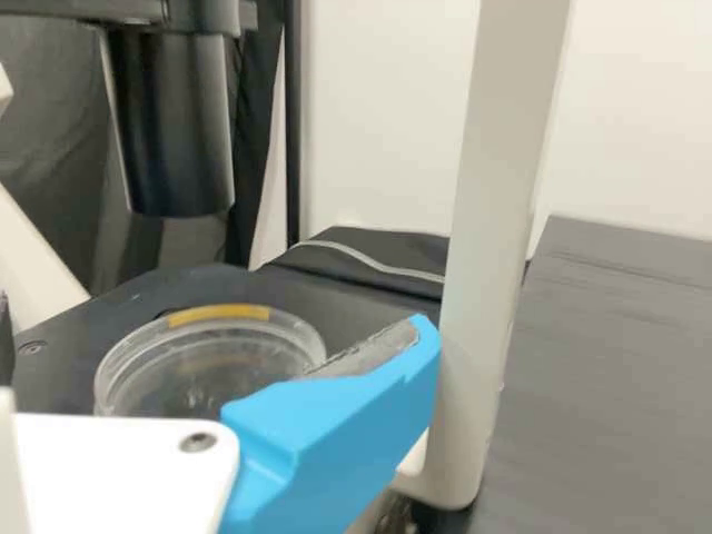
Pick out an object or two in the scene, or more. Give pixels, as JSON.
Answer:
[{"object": "pillar", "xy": [490, 213]}]

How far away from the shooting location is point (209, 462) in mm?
62

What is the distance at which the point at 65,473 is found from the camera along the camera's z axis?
0.057 metres

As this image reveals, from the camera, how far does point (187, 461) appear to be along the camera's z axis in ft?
0.203

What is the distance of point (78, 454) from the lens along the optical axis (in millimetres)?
60

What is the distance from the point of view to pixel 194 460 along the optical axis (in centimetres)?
6.2
